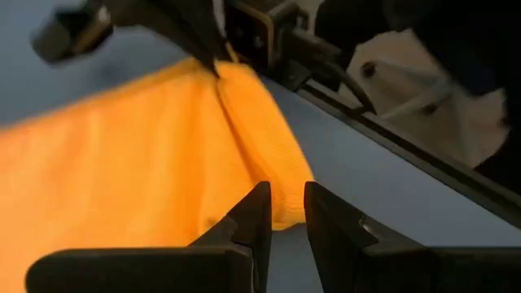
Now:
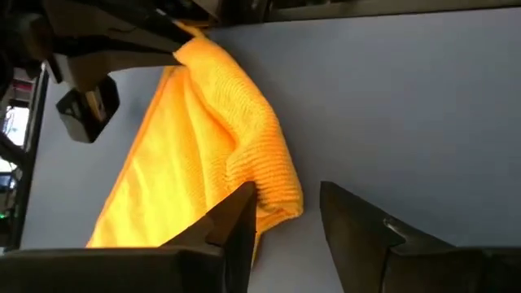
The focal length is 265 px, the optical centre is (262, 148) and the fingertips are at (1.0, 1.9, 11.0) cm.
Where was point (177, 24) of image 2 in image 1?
[226, 45]
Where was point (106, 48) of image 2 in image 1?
[165, 12]
